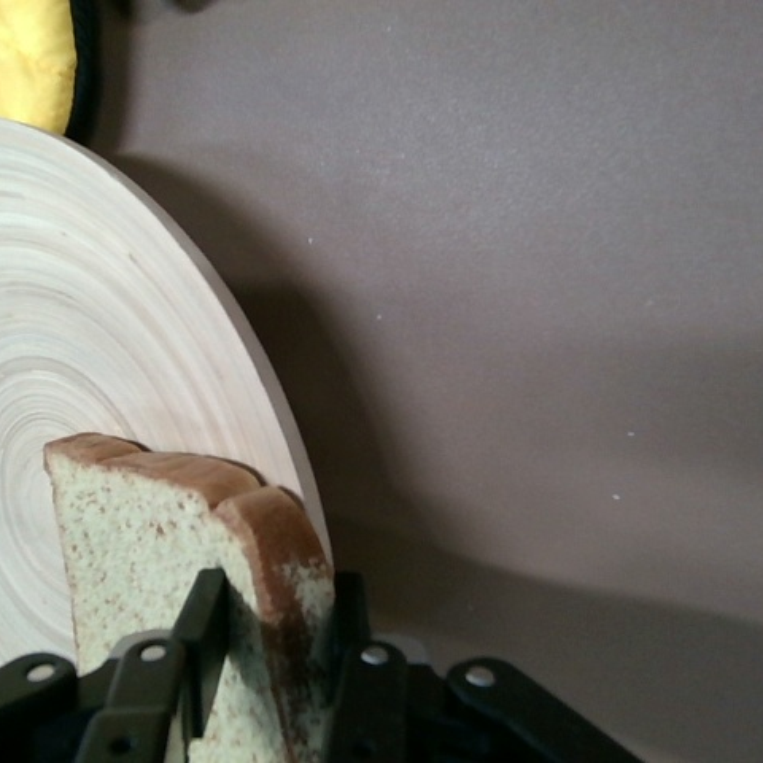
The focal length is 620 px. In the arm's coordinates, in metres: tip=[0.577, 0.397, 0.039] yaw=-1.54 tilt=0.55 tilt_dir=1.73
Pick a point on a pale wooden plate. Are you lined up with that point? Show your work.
Pale wooden plate: pixel (10, 302)
Where the gripper would land: (283, 607)
Offset right in the image ≈ -0.144 m
Offset up in the image ≈ 0.077 m
Image right, in the arm's axes = (cos(yaw), sin(yaw)) = (cos(-1.54), sin(-1.54)) = (0.031, -1.000)
Image up, in the arm's axes = (-sin(yaw), cos(yaw)) = (1.000, 0.031)
Move = offset right × image right + offset up × image up = -0.144 × (0.031, -1.000) + 0.077 × (1.000, 0.031) = (0.073, 0.146) m
Target = tip + move = (0.577, 0.397) + (0.073, 0.146) = (0.650, 0.543) m
Length of the move = √(0.073² + 0.146²) = 0.163 m
Lined up (within 0.02 m)? 0.163 ≥ 0.02, so no
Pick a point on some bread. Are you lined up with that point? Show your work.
Bread: pixel (145, 517)
Where the gripper would land: (283, 607)
Offset right in the image ≈ -0.052 m
Offset up in the image ≈ 0.015 m
Image right, in the arm's axes = (cos(yaw), sin(yaw)) = (cos(-1.54), sin(-1.54)) = (0.031, -1.000)
Image up, in the arm's axes = (-sin(yaw), cos(yaw)) = (1.000, 0.031)
Move = offset right × image right + offset up × image up = -0.052 × (0.031, -1.000) + 0.015 × (1.000, 0.031) = (0.013, 0.052) m
Target = tip + move = (0.577, 0.397) + (0.013, 0.052) = (0.590, 0.449) m
Length of the move = √(0.013² + 0.052²) = 0.054 m
Lined up (within 0.02 m)? 0.054 ≥ 0.02, so no
